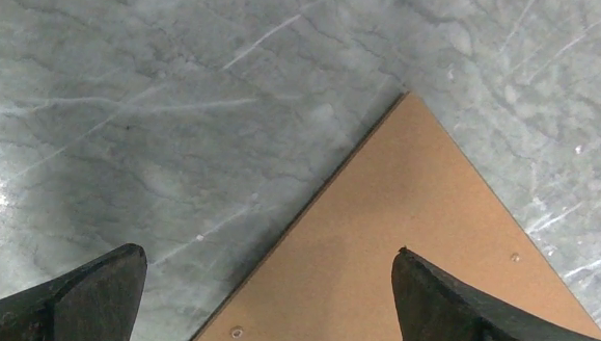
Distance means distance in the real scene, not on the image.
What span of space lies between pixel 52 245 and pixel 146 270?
3.2 centimetres

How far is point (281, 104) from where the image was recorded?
16.0 cm

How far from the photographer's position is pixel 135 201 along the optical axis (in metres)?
0.150

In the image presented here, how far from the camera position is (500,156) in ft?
0.695

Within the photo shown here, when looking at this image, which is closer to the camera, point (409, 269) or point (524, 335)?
point (524, 335)

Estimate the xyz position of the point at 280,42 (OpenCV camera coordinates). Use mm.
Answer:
(-7, -42, 152)

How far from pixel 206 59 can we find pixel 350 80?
54mm

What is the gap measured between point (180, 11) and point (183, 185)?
0.184ft

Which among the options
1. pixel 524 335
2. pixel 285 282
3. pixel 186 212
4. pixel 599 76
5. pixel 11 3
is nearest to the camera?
pixel 524 335

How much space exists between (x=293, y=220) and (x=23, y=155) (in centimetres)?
9.6

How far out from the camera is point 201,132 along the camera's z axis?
151mm

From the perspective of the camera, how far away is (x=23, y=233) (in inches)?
5.45

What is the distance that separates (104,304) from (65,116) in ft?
0.192

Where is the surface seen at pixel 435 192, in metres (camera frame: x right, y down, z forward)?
(0.060, 0.010, 0.202)

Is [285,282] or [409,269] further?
[285,282]

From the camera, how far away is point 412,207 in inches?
7.86

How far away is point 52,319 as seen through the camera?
0.087 metres

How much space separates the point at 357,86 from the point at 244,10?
50mm

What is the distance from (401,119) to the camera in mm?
181

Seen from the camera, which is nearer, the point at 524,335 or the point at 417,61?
the point at 524,335

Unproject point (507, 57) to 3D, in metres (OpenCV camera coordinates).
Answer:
(0.086, -0.047, 0.194)

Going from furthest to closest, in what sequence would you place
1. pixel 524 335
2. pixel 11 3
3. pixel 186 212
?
1. pixel 186 212
2. pixel 11 3
3. pixel 524 335

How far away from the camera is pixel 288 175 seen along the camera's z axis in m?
0.170
